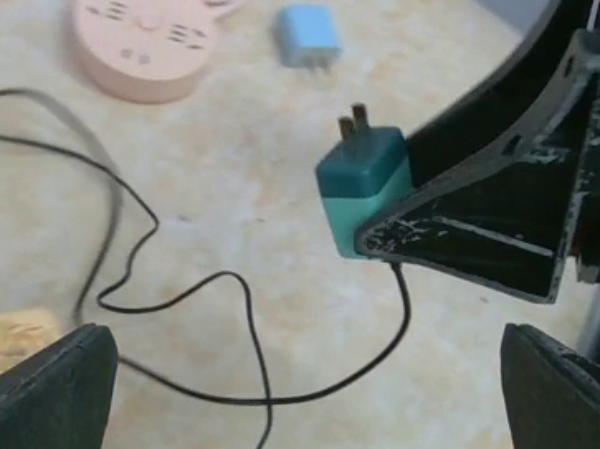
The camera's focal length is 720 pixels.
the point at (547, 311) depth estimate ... 0.563 meters
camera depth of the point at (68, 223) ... 0.462 meters
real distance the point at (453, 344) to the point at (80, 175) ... 0.289 meters
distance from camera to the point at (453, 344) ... 0.519 meters
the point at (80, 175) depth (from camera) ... 0.480 meters
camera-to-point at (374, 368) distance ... 0.490 meters
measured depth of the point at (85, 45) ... 0.492 meters
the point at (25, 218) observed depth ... 0.454 meters
